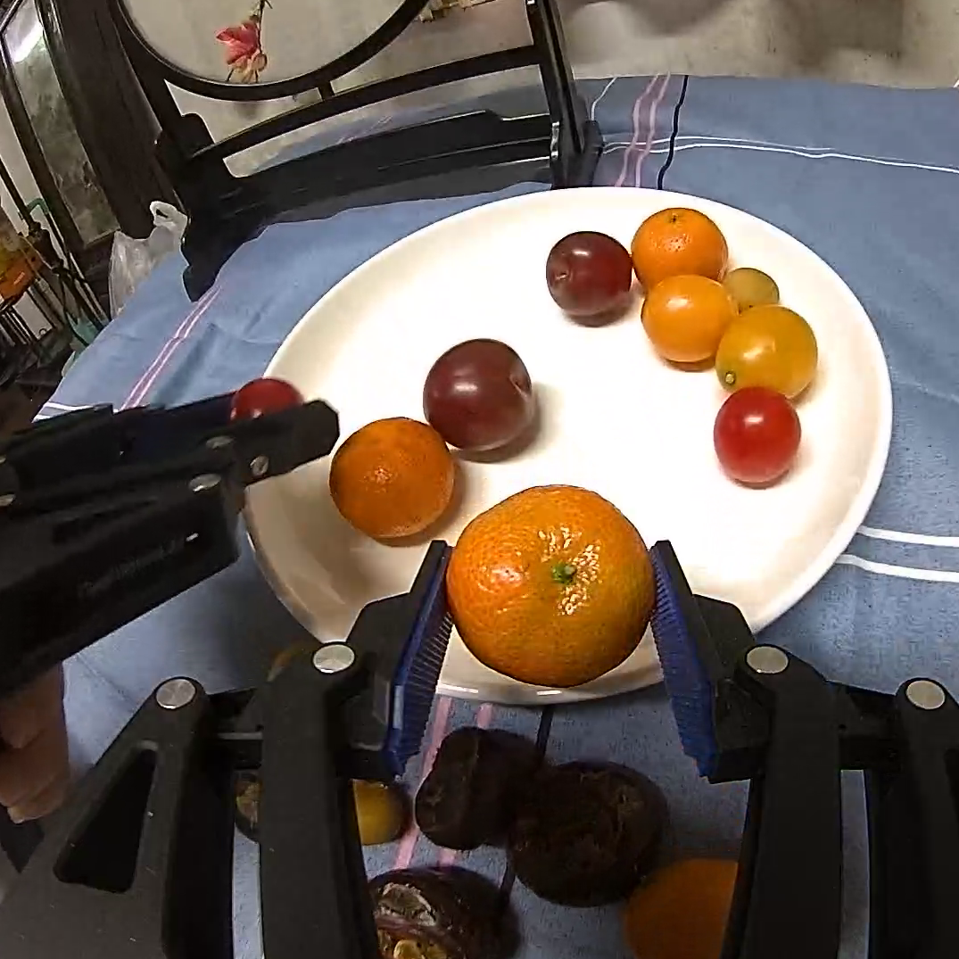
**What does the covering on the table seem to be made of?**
Woven fabric

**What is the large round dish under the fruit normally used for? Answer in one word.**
Serving

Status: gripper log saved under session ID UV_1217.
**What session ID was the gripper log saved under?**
The gripper log was saved under session ID UV_1217.

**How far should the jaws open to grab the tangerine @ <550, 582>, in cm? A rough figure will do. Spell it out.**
Four centimetres

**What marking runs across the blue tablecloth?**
Pink, white and black stripes

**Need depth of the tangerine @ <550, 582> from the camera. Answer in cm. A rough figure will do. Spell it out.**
Ten centimetres

